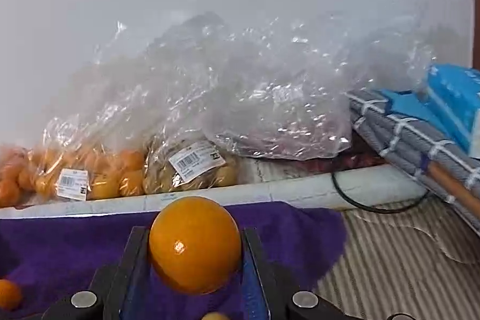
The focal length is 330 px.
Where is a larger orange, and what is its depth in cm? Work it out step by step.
Location: (195, 243)
Edges: (148, 245), (240, 245)
Size in pixels = 240 - 148 = 92 px
Physical size: about 3.0 cm
Depth = focal length * physical size / size in pixels = 330 * 3.0 / 92 = 10.8 cm
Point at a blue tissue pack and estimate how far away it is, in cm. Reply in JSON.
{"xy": [455, 86], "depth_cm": 28.1}
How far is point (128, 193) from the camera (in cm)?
36.7
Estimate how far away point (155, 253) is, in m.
0.10
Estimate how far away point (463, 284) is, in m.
0.19
